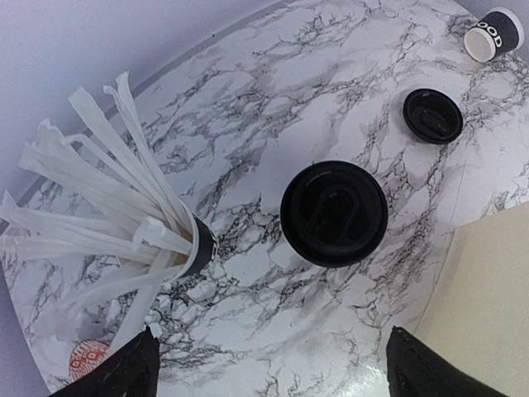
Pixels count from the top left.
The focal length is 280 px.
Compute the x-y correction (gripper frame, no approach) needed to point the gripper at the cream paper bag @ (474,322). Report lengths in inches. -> Right: 6.9in, down: 3.2in
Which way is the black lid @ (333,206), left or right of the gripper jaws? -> Right
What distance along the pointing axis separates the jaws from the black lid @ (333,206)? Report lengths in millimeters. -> 130mm
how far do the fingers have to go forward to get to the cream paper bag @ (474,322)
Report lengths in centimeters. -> 6.0cm
